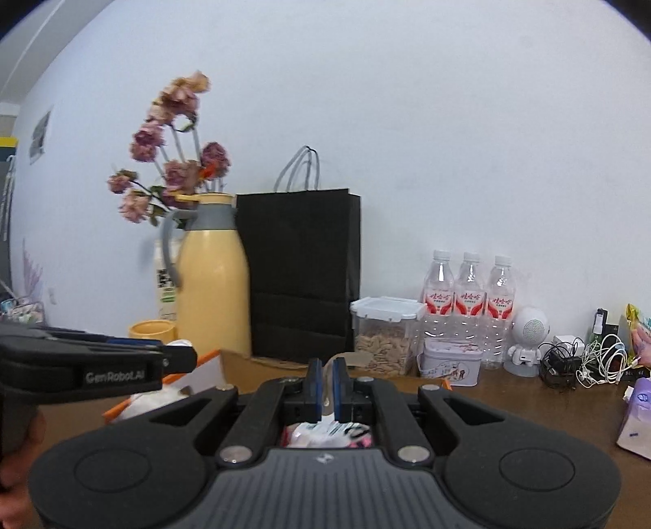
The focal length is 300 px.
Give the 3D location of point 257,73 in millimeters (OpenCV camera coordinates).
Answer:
(-182, -584, 630)

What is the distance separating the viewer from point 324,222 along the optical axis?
0.532 m

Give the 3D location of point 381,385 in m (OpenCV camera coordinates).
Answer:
(0.018, 0.030, 0.095)

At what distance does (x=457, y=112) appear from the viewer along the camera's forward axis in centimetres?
51.9

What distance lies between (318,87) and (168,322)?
2.036ft

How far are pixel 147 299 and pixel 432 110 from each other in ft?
3.160

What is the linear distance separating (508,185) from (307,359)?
549 mm

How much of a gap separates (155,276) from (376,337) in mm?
470

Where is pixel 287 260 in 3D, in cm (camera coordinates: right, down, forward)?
(-7.4, -6.3, 57.4)

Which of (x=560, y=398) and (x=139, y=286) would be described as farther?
(x=139, y=286)

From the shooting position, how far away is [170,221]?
422mm

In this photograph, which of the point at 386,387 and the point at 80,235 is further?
the point at 80,235

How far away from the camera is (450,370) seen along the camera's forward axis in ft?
1.577

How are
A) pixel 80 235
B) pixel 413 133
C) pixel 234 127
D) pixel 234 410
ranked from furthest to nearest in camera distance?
1. pixel 80 235
2. pixel 234 127
3. pixel 413 133
4. pixel 234 410

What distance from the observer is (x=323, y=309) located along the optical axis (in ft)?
1.827

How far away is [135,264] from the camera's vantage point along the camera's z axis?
85.7 cm

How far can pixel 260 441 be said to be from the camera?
0.199 ft

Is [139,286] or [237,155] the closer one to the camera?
[237,155]

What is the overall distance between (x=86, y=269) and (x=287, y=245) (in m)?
1.016

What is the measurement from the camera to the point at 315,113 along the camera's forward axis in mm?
610

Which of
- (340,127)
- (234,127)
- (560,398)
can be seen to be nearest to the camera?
(560,398)

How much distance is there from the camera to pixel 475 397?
0.438m

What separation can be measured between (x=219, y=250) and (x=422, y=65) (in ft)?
1.950
